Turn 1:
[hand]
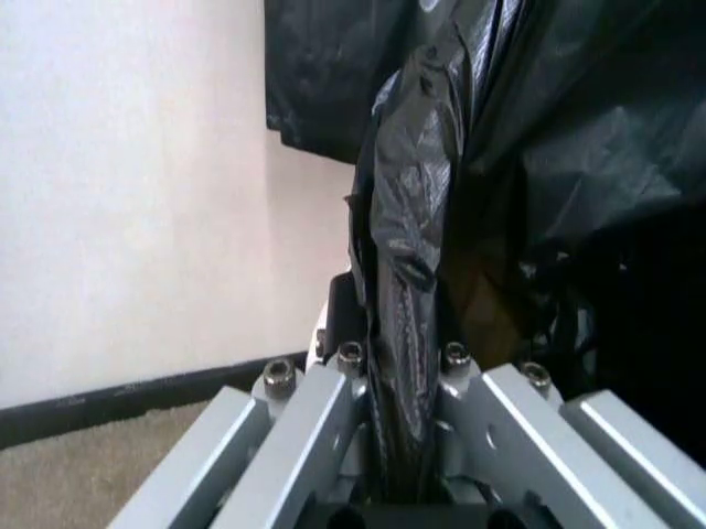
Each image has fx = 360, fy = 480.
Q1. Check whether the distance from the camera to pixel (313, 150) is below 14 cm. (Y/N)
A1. N

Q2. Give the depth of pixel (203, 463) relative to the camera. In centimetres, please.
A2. 6.8 cm

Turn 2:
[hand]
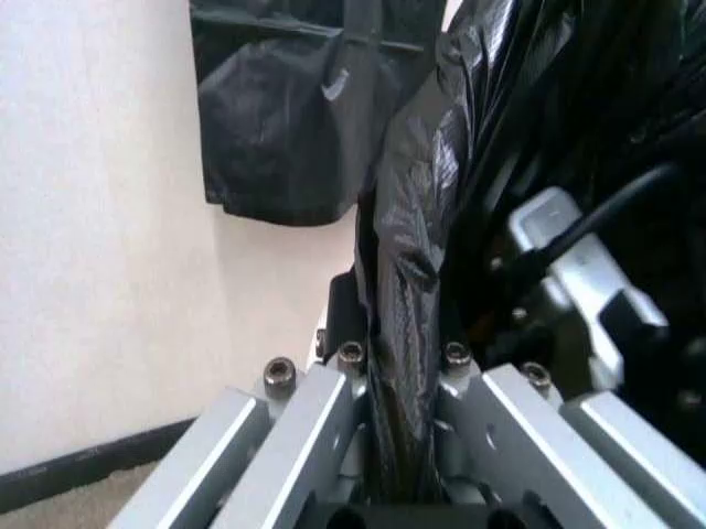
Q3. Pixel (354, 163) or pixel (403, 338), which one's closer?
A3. Pixel (403, 338)

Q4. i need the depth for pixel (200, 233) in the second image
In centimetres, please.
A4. 44.3 cm

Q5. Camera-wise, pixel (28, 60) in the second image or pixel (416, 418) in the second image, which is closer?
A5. Pixel (416, 418) in the second image

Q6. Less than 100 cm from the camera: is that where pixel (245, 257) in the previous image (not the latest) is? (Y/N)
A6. Y

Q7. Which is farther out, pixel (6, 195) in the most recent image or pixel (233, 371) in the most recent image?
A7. Pixel (233, 371) in the most recent image

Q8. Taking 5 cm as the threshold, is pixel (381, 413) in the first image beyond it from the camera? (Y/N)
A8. Y

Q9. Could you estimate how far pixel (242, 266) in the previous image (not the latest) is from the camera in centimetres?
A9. 45.8 cm

